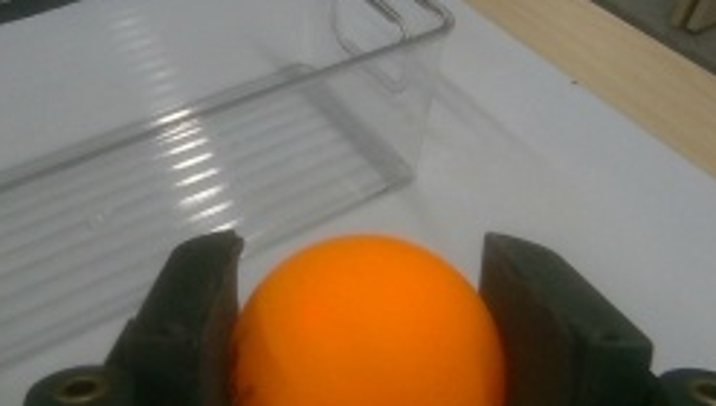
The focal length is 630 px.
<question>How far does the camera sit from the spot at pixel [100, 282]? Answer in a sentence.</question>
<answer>Its depth is about 0.223 m.</answer>
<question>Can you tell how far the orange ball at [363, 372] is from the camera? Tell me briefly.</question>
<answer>Maybe 0.070 m.</answer>
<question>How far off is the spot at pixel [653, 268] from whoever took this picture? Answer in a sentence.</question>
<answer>Its depth is about 0.250 m.</answer>
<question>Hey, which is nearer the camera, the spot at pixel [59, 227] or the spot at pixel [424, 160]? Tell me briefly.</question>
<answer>The spot at pixel [59, 227], I think.</answer>
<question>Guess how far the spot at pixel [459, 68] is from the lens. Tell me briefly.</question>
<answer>0.325 m.</answer>
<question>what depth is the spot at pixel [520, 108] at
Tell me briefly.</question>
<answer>About 0.308 m from the camera.</answer>
